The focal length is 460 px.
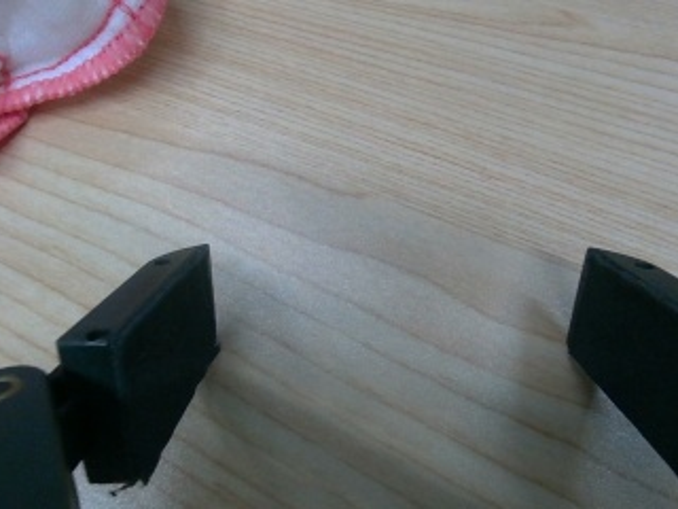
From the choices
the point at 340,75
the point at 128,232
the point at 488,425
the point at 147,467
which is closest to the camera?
the point at 147,467

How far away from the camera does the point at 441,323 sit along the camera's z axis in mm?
103

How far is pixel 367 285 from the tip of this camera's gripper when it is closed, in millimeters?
6

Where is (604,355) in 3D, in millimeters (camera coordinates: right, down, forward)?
(46, 18, 79)

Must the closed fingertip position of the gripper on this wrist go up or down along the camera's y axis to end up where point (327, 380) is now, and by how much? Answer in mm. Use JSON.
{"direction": "down", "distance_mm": 20}

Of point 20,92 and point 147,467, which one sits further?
point 20,92

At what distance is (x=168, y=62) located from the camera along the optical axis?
0.144m

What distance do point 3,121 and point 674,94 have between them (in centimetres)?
19.4

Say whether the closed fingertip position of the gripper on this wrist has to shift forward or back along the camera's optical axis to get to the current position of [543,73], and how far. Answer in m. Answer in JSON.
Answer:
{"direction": "forward", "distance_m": 0.027}

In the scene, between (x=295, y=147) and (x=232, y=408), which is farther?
(x=295, y=147)

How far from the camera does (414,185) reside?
4.75 inches

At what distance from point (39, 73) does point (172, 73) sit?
1.43 inches

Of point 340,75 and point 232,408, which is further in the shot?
point 340,75

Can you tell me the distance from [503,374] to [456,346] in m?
0.011

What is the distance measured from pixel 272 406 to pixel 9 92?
0.116 meters

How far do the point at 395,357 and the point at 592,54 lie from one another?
0.117 metres

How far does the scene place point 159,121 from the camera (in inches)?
5.21

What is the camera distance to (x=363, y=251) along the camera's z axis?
0.112m

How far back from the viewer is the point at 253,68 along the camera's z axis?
142 millimetres

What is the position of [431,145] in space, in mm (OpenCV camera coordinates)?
(26, -30, 127)

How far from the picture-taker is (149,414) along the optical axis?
2.67 inches

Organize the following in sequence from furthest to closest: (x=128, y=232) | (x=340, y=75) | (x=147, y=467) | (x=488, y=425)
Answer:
(x=340, y=75) → (x=128, y=232) → (x=488, y=425) → (x=147, y=467)

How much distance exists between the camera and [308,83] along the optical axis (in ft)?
0.455

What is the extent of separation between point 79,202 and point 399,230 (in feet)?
0.269

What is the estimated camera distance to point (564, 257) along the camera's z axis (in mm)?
110

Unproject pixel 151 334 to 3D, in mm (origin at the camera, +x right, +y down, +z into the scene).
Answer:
(-27, 12, 68)

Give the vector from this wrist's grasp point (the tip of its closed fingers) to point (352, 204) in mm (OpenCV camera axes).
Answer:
(-7, -19, 6)
